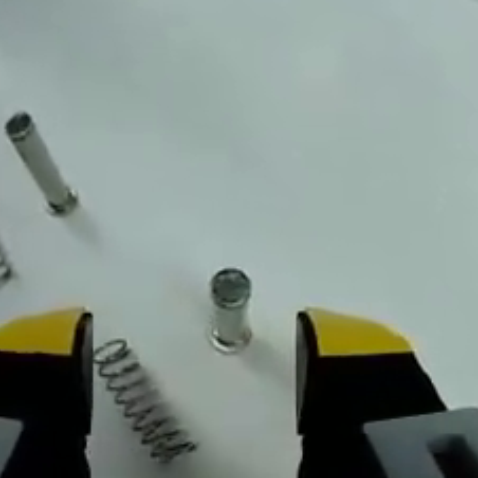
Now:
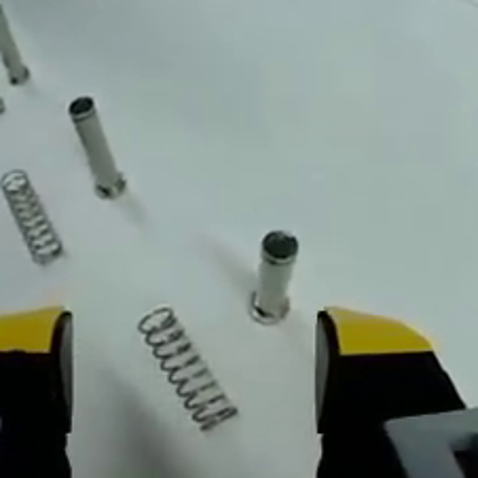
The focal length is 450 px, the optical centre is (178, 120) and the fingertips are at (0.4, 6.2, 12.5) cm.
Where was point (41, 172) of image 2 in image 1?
out of view
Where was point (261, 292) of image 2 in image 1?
[218, 326]
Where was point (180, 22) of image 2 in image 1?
[140, 15]
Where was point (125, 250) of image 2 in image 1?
[78, 272]
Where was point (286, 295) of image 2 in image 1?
[246, 325]
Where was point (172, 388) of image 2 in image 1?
[129, 421]
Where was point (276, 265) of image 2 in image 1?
[227, 308]
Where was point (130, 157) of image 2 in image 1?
[82, 169]
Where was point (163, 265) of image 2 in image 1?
[119, 288]
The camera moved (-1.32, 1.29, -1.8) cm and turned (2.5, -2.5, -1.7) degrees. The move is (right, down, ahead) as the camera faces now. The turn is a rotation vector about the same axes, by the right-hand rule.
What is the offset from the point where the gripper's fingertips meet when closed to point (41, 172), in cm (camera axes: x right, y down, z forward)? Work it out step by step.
Same point in image 1: out of view, so can't triangulate
Depth ≈ 23.8 cm
Right of the camera ≈ -7.5 cm
Down from the camera ≈ 2.9 cm
From the fingertips = (right, down, depth) - fingertips = (-7.5, 2.9, 23.8) - (0.4, 6.2, 12.5) = (-7.9, -3.3, 11.3) cm
Between the fingers? no
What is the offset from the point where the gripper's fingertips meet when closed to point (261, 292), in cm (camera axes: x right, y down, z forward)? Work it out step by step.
Same point in image 1: (218, 326)
Lens distortion: large, but it mostly cancels out here
Without the rotation = (218, 326) rotated by (-2.5, 2.5, 1.7) degrees = (232, 353)
Disparity in y = 353 - 292 = 61 px
Pixels from centre = 353 - 120 = 233 px
Depth = (focal length × move down - pixels from centre × move ahead) / disparity = (450 × 1.29 - 233 × (-1.8)) / 61 = (580.5 - (-419.4)) / 61 = 999.9 / 61 = 16.4 cm
Right of the camera ≈ 3.2 cm
Down from the camera ≈ 6.7 cm
From the fingertips = (right, down, depth) - fingertips = (3.2, 6.7, 16.4) - (0.4, 6.2, 12.5) = (2.8, 0.5, 3.9) cm
Between the fingers? no
